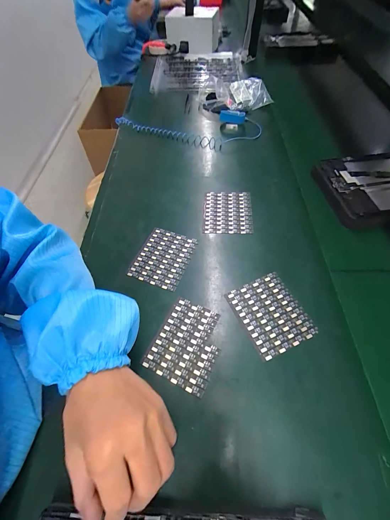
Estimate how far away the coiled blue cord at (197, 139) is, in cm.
58.5
